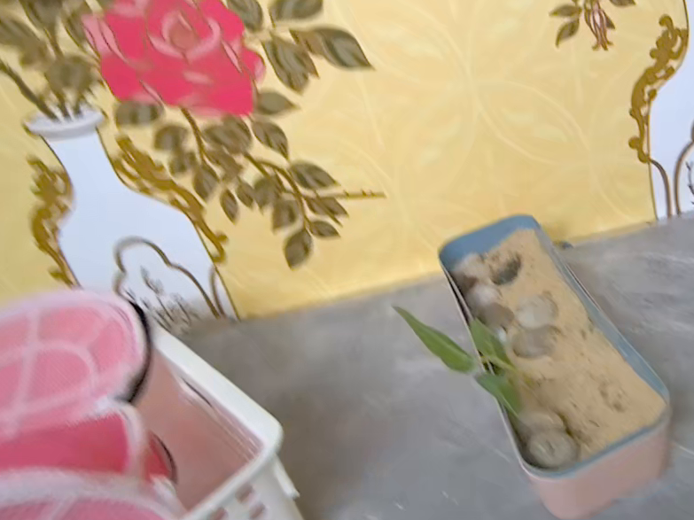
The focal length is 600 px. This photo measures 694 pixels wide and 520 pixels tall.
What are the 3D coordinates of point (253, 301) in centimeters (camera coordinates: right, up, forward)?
(-8.1, -3.8, 67.0)

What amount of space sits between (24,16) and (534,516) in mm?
525

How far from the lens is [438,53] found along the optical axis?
0.513 m

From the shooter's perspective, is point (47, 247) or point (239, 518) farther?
point (47, 247)

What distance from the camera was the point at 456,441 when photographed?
0.404 metres

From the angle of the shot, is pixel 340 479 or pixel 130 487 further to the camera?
pixel 340 479

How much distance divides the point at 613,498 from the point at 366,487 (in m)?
0.158

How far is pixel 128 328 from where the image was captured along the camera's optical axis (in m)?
0.500

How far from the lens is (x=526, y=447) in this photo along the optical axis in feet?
1.075

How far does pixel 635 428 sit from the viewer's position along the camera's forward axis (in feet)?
1.002

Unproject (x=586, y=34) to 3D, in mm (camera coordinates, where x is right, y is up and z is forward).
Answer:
(205, 184, 479)

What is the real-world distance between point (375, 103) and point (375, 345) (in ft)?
0.652

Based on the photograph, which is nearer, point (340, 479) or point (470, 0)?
point (340, 479)

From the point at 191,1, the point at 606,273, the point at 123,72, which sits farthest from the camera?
the point at 123,72

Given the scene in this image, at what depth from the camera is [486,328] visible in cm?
42.2

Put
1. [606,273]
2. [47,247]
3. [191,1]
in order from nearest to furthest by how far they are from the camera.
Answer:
1. [606,273]
2. [191,1]
3. [47,247]

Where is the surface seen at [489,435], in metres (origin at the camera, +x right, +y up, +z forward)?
(0.096, -0.110, 0.398)

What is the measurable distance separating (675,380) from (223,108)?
1.413 ft

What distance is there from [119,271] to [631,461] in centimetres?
52.3

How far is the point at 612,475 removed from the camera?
0.309 m

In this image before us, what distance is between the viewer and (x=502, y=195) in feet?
1.853

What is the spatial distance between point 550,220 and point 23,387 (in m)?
0.424

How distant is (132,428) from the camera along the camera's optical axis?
366 mm
